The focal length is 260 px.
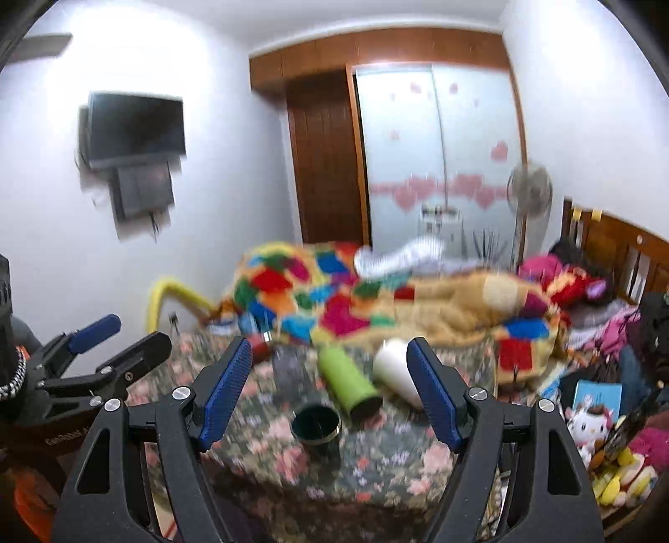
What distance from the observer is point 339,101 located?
2457 millimetres

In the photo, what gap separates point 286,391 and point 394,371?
0.208 meters

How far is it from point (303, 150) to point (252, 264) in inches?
87.28

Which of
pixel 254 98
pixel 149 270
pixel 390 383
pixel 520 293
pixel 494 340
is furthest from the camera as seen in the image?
pixel 254 98

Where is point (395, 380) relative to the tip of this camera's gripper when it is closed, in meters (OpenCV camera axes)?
(0.122, 0.147, 0.290)

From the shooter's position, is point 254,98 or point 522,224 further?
point 254,98

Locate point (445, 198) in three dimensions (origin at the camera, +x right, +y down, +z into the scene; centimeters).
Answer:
(103.5, -68.0, 201.4)

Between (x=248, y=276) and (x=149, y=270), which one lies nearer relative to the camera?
(x=248, y=276)

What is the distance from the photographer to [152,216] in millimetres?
1268

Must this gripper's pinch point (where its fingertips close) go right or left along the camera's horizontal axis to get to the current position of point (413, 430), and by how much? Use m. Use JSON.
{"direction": "right", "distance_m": 0.147}

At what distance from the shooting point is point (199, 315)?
1.694 m

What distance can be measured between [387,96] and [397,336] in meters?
2.083

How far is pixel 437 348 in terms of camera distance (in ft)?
2.024

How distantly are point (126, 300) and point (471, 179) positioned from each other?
2.658 m

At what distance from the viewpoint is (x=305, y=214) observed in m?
3.142

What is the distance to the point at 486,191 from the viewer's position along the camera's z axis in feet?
6.067

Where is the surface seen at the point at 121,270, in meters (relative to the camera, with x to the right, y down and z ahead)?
(-1.109, -0.031, 1.077)

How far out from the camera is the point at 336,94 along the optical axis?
2.430 metres

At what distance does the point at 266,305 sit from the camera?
0.929 metres

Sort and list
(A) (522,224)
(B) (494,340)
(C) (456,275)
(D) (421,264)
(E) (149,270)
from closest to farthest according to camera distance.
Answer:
(B) (494,340) → (C) (456,275) → (D) (421,264) → (E) (149,270) → (A) (522,224)

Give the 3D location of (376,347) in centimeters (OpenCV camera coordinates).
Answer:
(14.6, 20.7, 71.8)

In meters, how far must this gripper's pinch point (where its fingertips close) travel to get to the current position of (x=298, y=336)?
0.721

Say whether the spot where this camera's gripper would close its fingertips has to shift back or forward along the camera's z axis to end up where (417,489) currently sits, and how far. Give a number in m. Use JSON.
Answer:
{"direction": "forward", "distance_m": 0.132}

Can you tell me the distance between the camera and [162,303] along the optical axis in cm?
137.4

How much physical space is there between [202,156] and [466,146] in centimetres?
213.7

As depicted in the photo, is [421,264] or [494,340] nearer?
[494,340]

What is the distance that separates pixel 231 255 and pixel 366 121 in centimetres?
165.4
